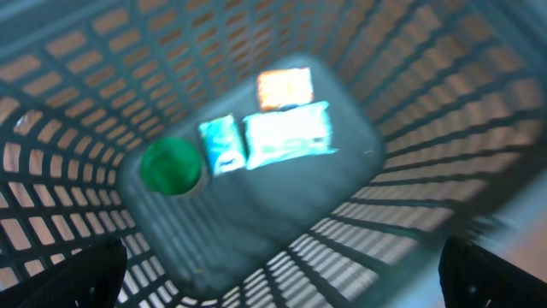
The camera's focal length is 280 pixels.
### If you stretched a string from the spot at pixel (153, 62) straight to the spot at pixel (27, 171), how long would it be? Give it in cm.
14.6 cm

### Compute the depth of the spot at pixel (27, 171) in camera coordinates. Give it in cm.
23.7 cm

### Is the spot at pixel (43, 260) or the spot at pixel (436, 156) the nearer one?
The spot at pixel (43, 260)

